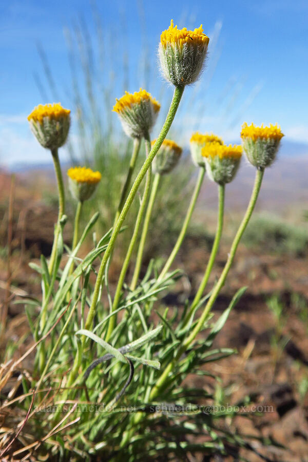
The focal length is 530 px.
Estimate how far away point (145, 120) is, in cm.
17.1
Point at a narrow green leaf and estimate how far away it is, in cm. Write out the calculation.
Location: (102, 344)
Edges: (80, 329), (127, 361)
Size in the image = sqrt((127 - 80)^2 + (361 - 329)^2) = 57 px
Actual size: about 1.5 cm
Distance = focal length * actual size / size in the image = 530 * 1.5 / 57 = 13.9 cm
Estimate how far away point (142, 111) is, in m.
0.170
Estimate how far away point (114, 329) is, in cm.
17.6
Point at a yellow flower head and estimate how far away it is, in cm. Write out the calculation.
Location: (183, 54)
Edges: (179, 85), (185, 27)
Size in the image = sqrt((185 - 179)^2 + (85 - 27)^2) = 58 px
Actual size: about 1.5 cm
Distance = focal length * actual size / size in the image = 530 * 1.5 / 58 = 13.7 cm
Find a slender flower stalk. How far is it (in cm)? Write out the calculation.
Location: (131, 199)
Edges: (83, 341), (182, 86)
Size in the image = sqrt((182 - 83)^2 + (341 - 86)^2) = 274 px
Actual size: about 7.1 cm
Distance = focal length * actual size / size in the image = 530 * 7.1 / 274 = 13.7 cm
